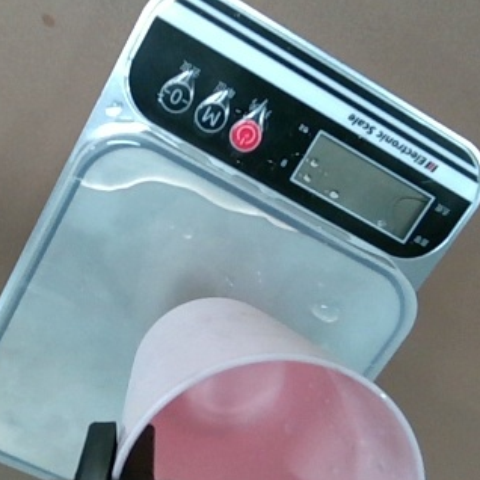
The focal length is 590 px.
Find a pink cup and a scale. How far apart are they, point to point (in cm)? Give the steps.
Pink cup: pixel (261, 421), depth ≈ 21.2 cm
Scale: pixel (240, 168), depth ≈ 21.7 cm
Offset in the image plane ≈ 9.3 cm
Depth offset = 21.7 − 21.2 = 0.5 cm
Straight-line distance = √(offset in the image plane² + depth offset²) = √(9.3² + 0.5²) = 9.3 cm
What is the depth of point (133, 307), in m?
0.22
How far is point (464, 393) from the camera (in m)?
0.28
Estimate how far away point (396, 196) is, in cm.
22.2
